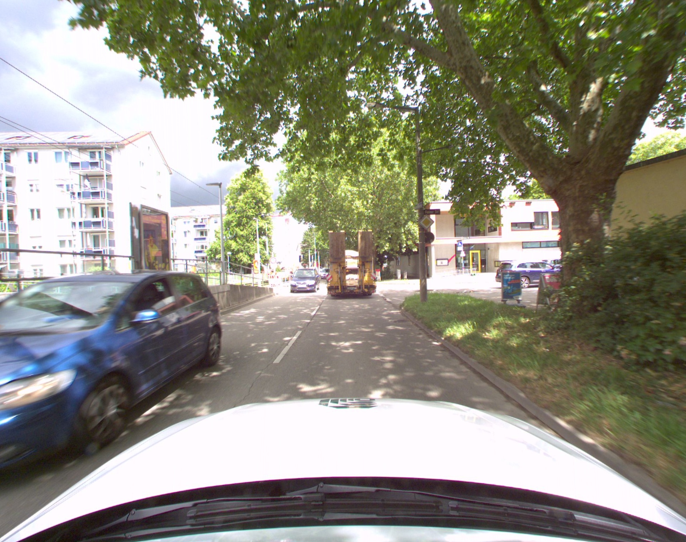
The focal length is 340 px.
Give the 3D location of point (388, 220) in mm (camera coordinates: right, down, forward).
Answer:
(4699, -5266, 35895)

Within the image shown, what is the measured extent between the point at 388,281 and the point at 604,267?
29.3 metres

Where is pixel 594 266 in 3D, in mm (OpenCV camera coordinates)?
(3501, -65, 4803)

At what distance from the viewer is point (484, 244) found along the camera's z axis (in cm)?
4042

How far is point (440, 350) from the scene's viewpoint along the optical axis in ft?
20.8

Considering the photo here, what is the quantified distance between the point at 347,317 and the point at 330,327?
1.91 meters

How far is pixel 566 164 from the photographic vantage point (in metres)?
6.42

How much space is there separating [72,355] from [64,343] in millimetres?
218

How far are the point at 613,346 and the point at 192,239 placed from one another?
81.0 meters

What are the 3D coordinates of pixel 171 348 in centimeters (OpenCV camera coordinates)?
(-210, 93, 422)

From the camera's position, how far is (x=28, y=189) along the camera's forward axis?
110 ft

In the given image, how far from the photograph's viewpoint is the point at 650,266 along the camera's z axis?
13.7 feet

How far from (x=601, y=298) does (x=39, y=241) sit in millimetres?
44138

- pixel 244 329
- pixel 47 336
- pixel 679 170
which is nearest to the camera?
pixel 47 336

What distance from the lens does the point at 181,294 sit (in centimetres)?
539

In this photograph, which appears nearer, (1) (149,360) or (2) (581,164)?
(1) (149,360)

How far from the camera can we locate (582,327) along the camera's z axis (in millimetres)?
5102

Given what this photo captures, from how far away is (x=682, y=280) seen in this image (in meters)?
3.57

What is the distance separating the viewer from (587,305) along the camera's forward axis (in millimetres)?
5394

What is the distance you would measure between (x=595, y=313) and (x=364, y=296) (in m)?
14.6

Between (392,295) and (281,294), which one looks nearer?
(392,295)

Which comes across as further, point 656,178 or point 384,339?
point 656,178

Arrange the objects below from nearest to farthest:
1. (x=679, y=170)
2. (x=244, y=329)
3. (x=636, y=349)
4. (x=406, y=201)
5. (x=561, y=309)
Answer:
(x=636, y=349), (x=561, y=309), (x=244, y=329), (x=679, y=170), (x=406, y=201)
